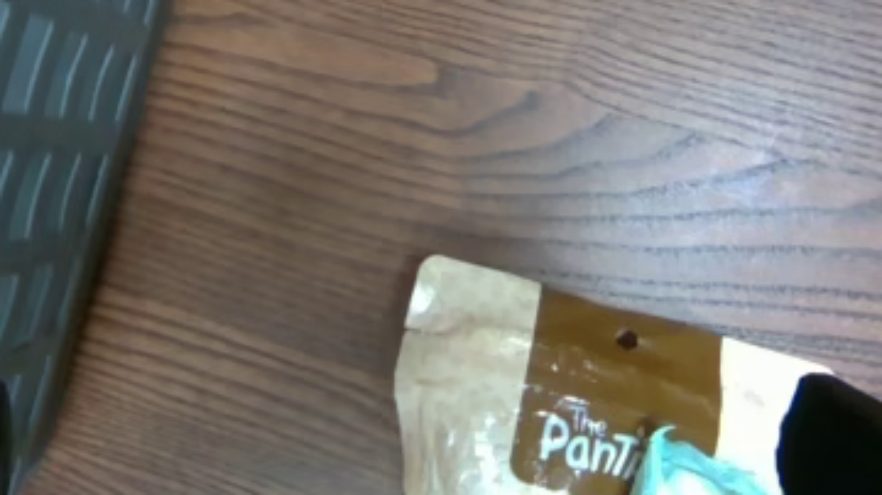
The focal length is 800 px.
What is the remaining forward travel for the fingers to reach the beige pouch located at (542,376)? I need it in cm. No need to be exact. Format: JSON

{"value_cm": 13}

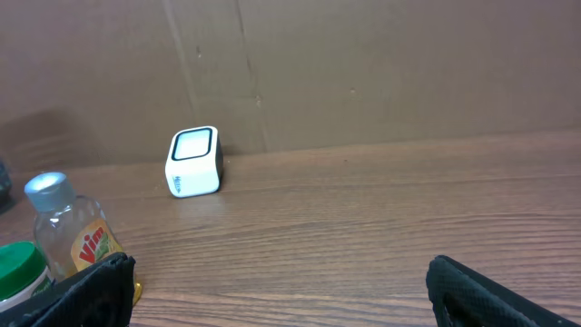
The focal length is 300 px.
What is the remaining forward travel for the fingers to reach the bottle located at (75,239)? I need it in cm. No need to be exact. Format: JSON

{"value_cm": 14}

